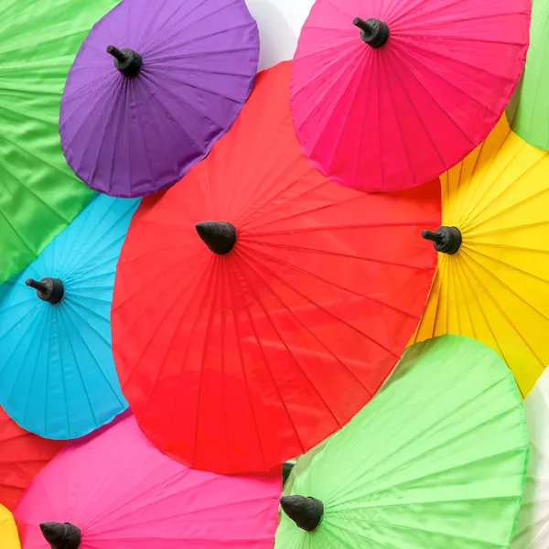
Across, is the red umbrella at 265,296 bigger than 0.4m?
Yes
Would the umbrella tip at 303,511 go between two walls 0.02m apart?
No
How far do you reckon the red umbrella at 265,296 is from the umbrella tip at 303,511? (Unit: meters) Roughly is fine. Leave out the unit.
0.4
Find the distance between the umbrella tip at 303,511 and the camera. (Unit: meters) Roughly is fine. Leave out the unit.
1.9
